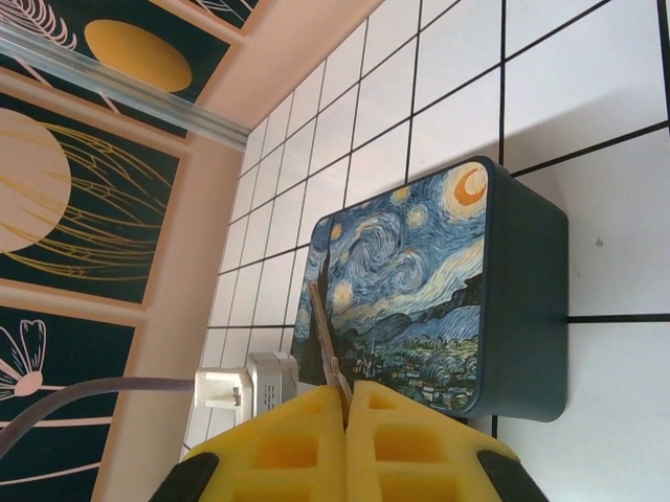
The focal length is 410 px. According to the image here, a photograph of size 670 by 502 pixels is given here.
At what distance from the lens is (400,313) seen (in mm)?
227

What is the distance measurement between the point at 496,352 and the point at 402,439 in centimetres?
12.9

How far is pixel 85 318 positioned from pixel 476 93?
713mm

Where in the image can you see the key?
(326, 340)

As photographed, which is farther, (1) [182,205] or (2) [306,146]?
(1) [182,205]

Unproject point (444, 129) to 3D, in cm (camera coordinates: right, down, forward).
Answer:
(9.4, -10.8, 35.3)

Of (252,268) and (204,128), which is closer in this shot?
(252,268)

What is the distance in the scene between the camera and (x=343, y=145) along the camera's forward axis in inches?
19.60

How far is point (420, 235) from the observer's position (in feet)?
0.758

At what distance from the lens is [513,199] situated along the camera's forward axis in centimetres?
20.7

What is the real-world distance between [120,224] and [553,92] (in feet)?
2.434

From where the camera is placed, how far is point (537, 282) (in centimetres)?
21.1

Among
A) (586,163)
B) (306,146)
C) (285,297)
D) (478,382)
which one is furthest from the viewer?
(306,146)

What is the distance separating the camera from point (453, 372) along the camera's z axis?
18.7cm

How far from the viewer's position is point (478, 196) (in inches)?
8.05

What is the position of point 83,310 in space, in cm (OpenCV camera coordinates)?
(-43.9, 9.6, 71.7)

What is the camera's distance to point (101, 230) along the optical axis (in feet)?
2.468

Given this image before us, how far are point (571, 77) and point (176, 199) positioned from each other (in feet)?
2.420
